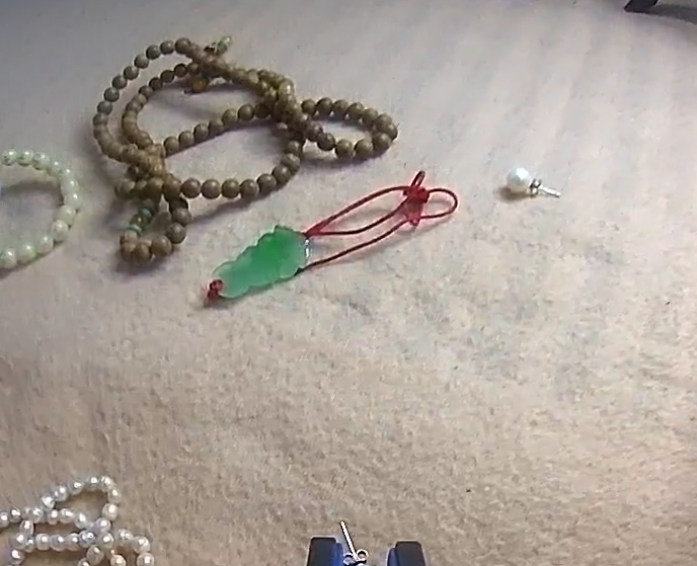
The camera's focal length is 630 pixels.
The scene depth at the surface at [563, 476] is 14.0 cm.
In this image, the depth of the surface at [306, 524] is roughly 14.0 cm.
The Euclidean distance from the surface at [19, 96] to the surface at [613, 53] measures 30.1 cm.
From the viewpoint of this photo, the surface at [417, 115] is 23.7 cm away.
The z-distance from the camera to the surface at [133, 71] is 25.1 cm.
The range from the camera to the surface at [274, 63] is 27.4 cm.
